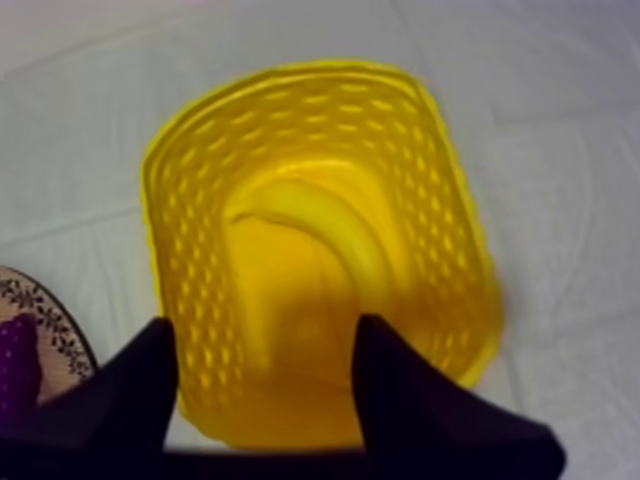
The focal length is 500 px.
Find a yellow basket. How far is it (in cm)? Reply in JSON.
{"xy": [316, 230], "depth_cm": 37.2}
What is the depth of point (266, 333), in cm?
35.6
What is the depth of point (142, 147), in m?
0.417
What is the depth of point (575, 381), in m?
0.313
